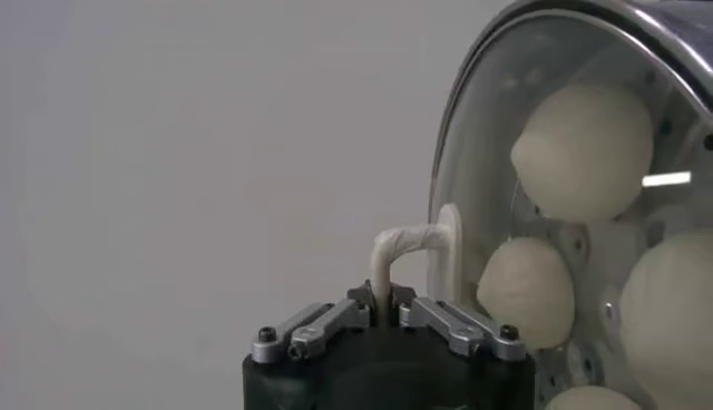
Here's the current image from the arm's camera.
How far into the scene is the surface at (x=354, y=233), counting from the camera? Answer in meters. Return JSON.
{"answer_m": 0.529}
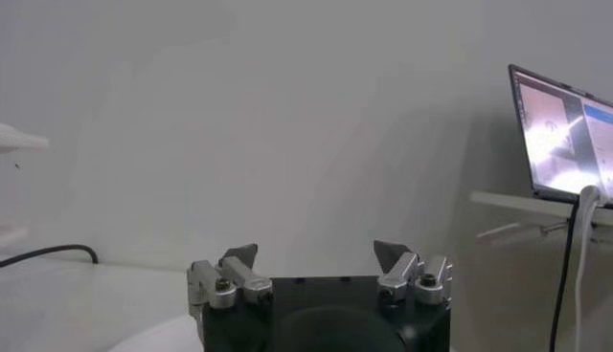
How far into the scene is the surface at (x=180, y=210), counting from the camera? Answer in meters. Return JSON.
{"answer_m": 0.521}
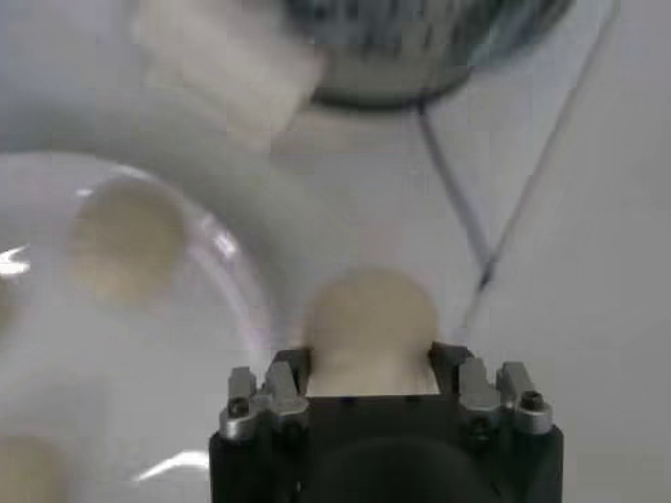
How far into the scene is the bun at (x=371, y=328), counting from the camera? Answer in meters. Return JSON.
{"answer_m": 0.230}
